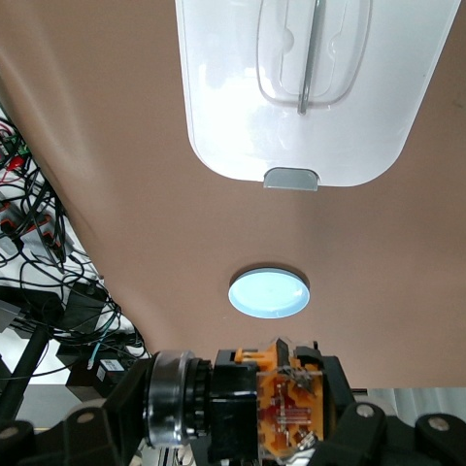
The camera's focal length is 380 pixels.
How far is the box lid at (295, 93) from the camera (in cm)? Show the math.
Real size ≈ 23.7 cm
Edge pixels: (183, 93), (424, 93)
Size in the image = 424 - 183 = 241 px
Depth = focal length * real size / size in the image = 380 * 23.7 / 241 = 37.4 cm
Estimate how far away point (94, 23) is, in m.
0.466
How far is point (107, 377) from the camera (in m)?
1.130
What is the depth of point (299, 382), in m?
0.131
